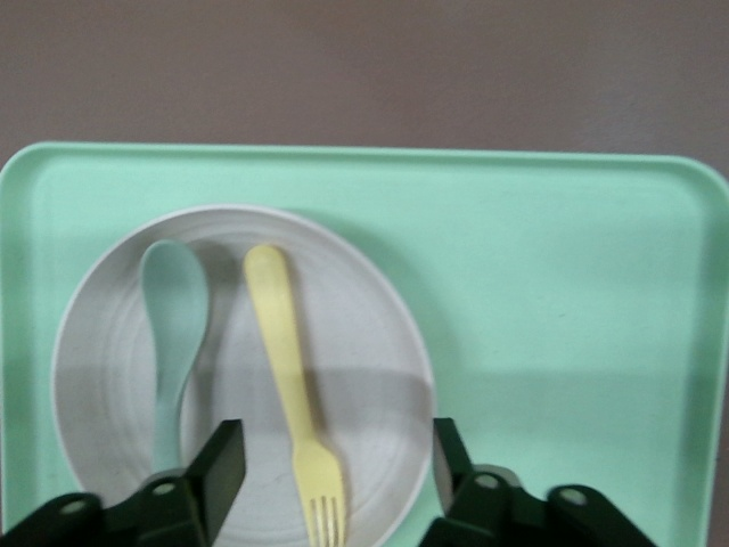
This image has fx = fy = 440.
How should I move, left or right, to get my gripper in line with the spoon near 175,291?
left
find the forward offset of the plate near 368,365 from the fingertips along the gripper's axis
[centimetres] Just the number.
6.8
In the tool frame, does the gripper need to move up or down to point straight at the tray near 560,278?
up
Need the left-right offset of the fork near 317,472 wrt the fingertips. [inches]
left by 0.6
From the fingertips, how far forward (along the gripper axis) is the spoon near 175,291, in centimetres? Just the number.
6.7
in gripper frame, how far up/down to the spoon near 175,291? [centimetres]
up by 4.4
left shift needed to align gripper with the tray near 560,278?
No
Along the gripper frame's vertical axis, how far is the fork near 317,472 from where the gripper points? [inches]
down by 2.1
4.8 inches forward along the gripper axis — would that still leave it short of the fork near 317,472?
No
